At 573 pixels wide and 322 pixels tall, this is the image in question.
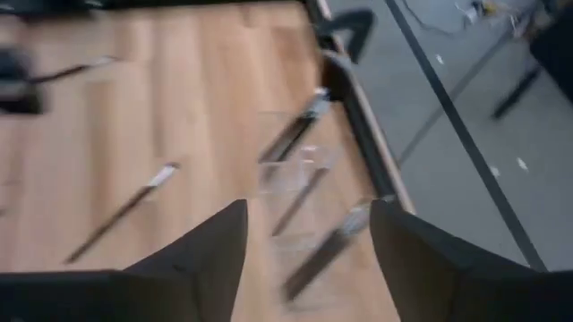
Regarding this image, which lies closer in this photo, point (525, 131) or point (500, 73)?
point (525, 131)

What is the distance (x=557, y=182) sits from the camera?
4.767 feet

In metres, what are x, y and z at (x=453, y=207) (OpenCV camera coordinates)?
(0.780, 0.211, 1.327)

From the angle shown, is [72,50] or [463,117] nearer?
[72,50]

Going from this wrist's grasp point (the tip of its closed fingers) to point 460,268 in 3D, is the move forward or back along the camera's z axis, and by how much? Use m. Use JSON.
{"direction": "back", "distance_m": 0.048}

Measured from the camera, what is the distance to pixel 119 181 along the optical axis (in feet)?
1.057

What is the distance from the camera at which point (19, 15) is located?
0.389m

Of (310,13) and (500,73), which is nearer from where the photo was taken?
(310,13)

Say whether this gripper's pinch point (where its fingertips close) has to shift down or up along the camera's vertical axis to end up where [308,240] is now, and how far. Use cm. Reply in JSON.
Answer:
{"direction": "down", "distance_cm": 6.8}

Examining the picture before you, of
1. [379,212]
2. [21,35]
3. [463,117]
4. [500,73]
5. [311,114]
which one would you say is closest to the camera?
[379,212]

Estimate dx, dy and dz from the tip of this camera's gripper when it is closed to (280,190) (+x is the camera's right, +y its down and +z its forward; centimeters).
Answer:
(-1.4, 1.4, 22.9)

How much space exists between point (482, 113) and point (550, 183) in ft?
1.551

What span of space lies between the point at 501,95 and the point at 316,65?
68.68 inches

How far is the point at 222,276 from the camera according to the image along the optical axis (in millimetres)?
74

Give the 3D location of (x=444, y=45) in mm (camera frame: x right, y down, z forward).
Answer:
(994, -723, 1781)

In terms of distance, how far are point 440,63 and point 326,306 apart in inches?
71.70

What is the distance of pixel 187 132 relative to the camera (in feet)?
1.174

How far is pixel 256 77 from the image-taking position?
0.407 meters

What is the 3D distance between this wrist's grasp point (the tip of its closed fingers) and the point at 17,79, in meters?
0.192

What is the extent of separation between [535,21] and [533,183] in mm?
1113

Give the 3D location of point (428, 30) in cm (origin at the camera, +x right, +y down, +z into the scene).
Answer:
(91.4, -83.0, 182.1)

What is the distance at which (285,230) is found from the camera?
1.056 feet

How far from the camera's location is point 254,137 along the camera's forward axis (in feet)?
1.203

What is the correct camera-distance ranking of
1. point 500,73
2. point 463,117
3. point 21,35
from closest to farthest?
1. point 21,35
2. point 463,117
3. point 500,73

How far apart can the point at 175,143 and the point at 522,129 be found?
1895 millimetres

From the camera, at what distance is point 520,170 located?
1.457 metres

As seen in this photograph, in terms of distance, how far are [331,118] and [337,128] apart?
0.054 feet
